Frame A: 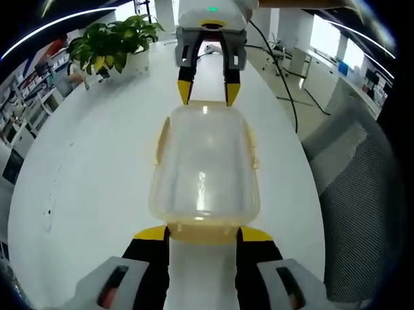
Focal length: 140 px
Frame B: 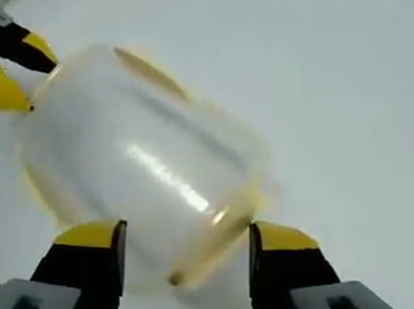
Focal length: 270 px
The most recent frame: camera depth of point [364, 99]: 20.5 centimetres
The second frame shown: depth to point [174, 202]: 20.9 centimetres
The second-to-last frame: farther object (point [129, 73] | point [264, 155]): point [129, 73]
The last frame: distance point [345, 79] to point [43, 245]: 31.4 centimetres
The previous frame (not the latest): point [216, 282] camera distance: 13.1 centimetres
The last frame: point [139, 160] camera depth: 22.8 centimetres
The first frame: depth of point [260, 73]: 254.9 centimetres
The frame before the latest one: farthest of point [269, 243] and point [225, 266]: point [225, 266]
